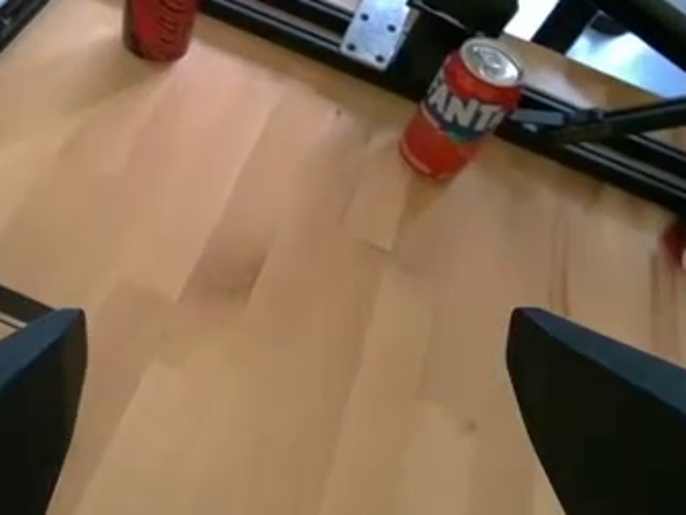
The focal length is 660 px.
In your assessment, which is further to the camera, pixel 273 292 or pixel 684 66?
pixel 684 66

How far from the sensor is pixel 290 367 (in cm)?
47.9

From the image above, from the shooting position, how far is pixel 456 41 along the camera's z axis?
0.631 metres

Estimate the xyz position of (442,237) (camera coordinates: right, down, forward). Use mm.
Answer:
(83, -18, 594)

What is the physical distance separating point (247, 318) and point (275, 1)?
0.371 m

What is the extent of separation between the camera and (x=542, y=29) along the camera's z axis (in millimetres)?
1500

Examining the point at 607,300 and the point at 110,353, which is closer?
the point at 110,353

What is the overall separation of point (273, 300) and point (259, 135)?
16.6cm

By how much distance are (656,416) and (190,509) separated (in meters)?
0.376

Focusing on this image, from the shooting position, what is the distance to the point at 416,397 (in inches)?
19.76

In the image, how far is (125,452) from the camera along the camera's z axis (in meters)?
0.408

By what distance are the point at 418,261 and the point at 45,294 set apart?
0.300 metres

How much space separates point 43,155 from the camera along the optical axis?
0.498 m

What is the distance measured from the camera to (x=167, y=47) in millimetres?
576

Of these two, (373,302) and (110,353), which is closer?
(110,353)

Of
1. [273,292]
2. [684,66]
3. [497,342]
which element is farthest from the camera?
[684,66]

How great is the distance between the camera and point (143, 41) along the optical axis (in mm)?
568

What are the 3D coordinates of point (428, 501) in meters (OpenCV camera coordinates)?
(0.054, 0.163, 0.464)

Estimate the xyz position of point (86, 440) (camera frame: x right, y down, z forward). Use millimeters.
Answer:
(-163, 117, 403)

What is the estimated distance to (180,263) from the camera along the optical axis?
0.491 meters

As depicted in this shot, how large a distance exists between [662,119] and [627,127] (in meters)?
0.028

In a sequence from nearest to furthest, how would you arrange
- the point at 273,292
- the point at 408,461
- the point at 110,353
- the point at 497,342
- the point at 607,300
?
the point at 110,353 < the point at 408,461 < the point at 273,292 < the point at 497,342 < the point at 607,300

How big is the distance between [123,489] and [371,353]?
20.4cm
